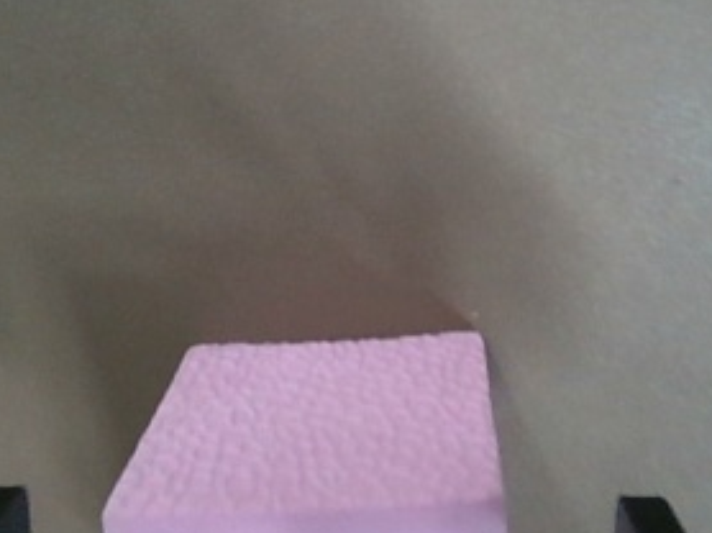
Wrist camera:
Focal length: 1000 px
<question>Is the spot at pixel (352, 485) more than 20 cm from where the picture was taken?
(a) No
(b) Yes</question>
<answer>a</answer>
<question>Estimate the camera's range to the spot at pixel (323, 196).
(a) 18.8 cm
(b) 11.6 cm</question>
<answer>a</answer>
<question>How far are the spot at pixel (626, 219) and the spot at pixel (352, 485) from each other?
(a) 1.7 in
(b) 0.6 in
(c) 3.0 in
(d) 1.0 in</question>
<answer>c</answer>
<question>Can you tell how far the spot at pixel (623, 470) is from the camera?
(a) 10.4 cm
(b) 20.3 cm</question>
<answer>b</answer>
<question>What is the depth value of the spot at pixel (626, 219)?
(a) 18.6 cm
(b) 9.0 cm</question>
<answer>a</answer>
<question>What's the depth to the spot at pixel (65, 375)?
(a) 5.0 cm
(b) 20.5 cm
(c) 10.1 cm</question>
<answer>b</answer>
